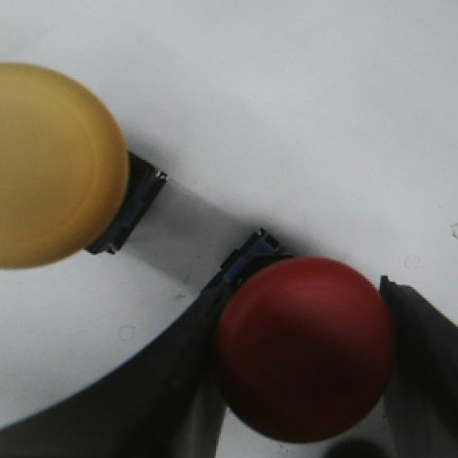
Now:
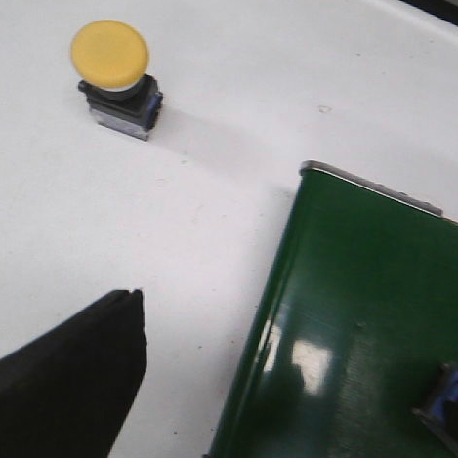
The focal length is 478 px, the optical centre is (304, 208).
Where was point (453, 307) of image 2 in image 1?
out of view
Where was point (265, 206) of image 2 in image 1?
hidden
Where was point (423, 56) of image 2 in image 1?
out of view
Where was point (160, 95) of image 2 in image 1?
[161, 176]
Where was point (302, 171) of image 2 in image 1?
out of view
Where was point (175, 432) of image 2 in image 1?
out of view
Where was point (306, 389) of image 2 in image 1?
out of view
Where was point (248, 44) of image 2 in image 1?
[356, 74]
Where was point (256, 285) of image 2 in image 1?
out of view
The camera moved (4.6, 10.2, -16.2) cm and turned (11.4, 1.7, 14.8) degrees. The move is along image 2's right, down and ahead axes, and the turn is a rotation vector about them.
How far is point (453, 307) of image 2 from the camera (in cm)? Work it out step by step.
In image 1: out of view, so can't triangulate
Depth by eye ≈ 25.6 cm
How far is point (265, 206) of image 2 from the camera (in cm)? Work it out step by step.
In image 1: hidden, so can't triangulate
Depth by eye ≈ 31.8 cm
